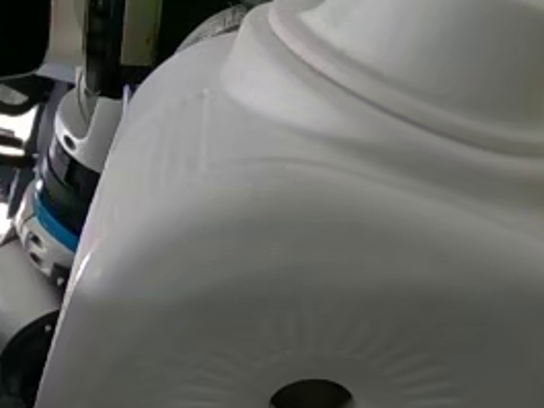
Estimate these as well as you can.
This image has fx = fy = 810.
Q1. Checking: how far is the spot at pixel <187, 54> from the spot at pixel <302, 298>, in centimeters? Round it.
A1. They're about 5 centimeters apart.

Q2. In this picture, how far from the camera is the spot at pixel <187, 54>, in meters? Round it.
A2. It's about 0.12 meters away.

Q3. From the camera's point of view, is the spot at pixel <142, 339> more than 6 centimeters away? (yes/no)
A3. Yes.

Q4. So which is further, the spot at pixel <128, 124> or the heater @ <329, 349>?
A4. The spot at pixel <128, 124> sits farther back.

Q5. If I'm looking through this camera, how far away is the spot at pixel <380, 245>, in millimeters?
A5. It's roughly 74 millimeters from the lens.

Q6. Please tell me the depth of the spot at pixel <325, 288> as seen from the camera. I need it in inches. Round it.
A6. It's 3 inches away.

